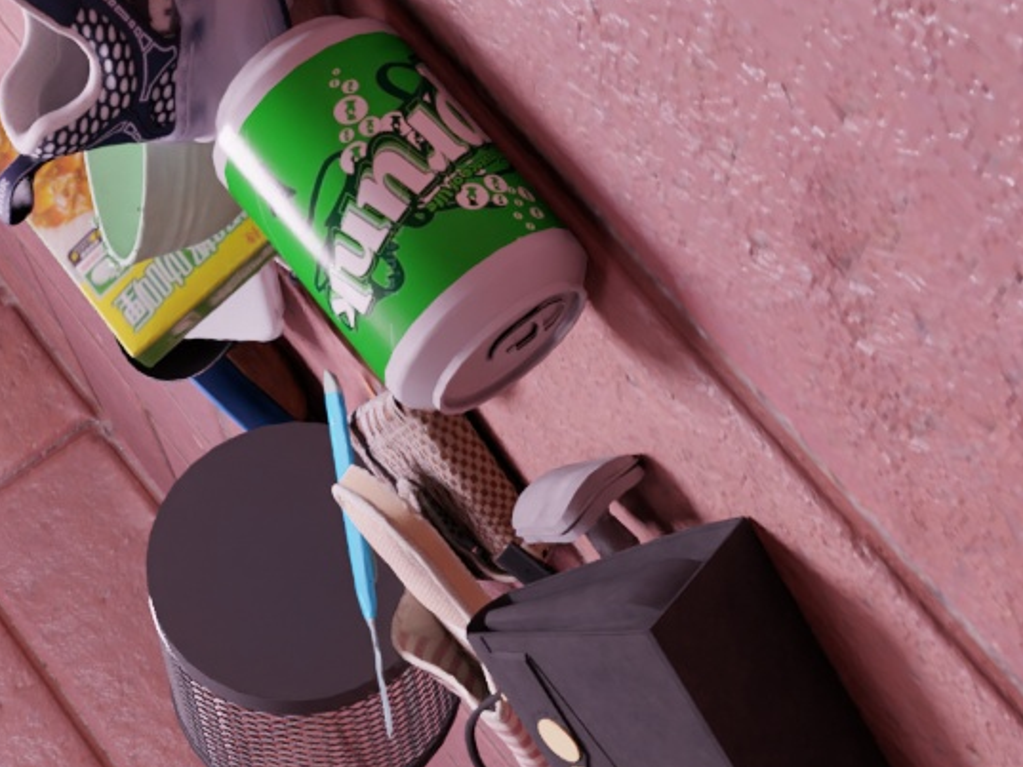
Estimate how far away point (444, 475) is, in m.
0.969
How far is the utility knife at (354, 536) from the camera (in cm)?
102.4
